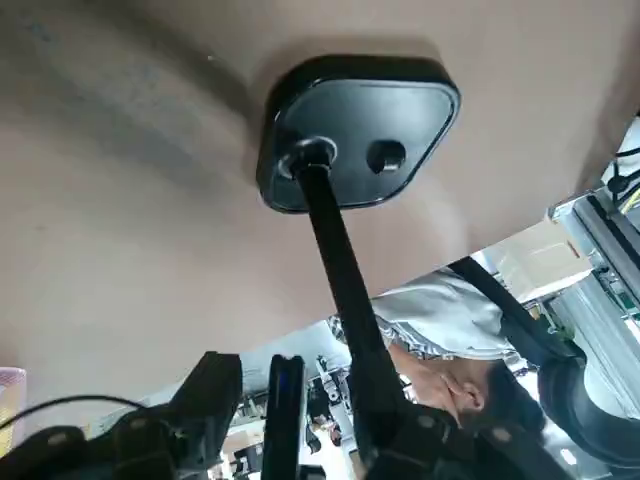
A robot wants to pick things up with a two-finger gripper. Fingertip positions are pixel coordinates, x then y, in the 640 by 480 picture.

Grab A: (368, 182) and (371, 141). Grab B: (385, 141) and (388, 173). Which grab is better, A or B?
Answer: B

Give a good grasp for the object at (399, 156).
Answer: [[379, 133], [395, 178]]

